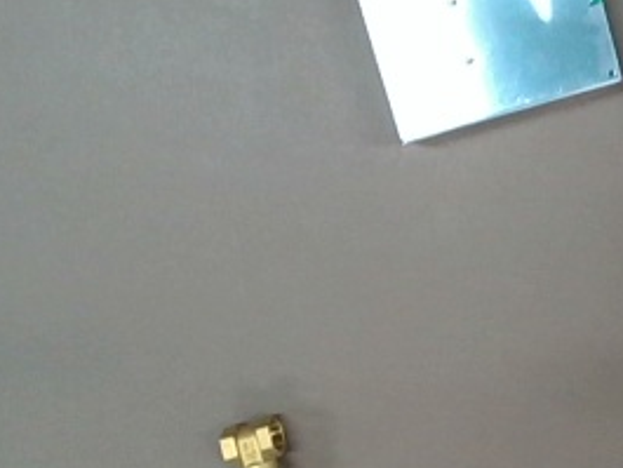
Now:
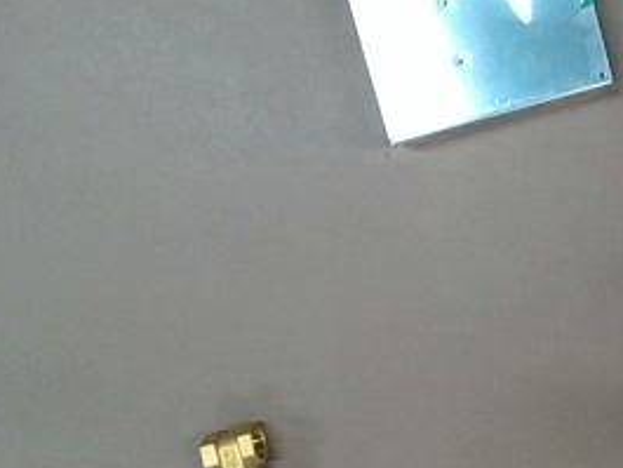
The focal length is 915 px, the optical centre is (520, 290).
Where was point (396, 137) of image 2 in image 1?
[407, 136]
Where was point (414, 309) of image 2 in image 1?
[427, 304]
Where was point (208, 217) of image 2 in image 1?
[223, 215]
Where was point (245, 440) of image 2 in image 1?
[263, 433]
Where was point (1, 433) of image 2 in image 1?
[26, 427]
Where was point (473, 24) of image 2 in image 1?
[482, 23]
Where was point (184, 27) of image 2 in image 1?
[197, 27]
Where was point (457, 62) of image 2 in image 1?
[467, 61]
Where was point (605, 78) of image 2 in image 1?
[614, 76]
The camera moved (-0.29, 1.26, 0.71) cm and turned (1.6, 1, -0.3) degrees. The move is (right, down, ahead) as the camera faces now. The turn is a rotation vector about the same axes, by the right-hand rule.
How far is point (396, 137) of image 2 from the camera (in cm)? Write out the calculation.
Same point in image 1: (407, 136)
Lens distortion: small
With the camera's turn undone = (407, 136) rotated by (-1.6, -1, 0.3) degrees = (392, 161)
Parallax in y = 161 - 137 = 24 px
Pixels from centre = 161 - 290 = -129 px
Depth = (focal length × move down - pixels from centre × move ahead) / parallax = (915 × 1.26 - (-129) × 0.71) / 24 = (1152.9 - (-91.59)) / 24 = 1244.49 / 24 = 51.9 cm
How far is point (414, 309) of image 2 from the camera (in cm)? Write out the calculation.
Same point in image 1: (427, 304)
Lens distortion: small
With the camera's turn undone = (427, 304) rotated by (-1.6, -1, 0.3) degrees = (411, 329)
Parallax in y = 329 - 309 = 20 px
Pixels from centre = 329 - 290 = 39 px
Depth = (focal length × move down - pixels from centre × move ahead) / parallax = (915 × 1.26 - 39 × 0.71) / 20 = (1152.9 - 27.69) / 20 = 1125.21 / 20 = 56.3 cm
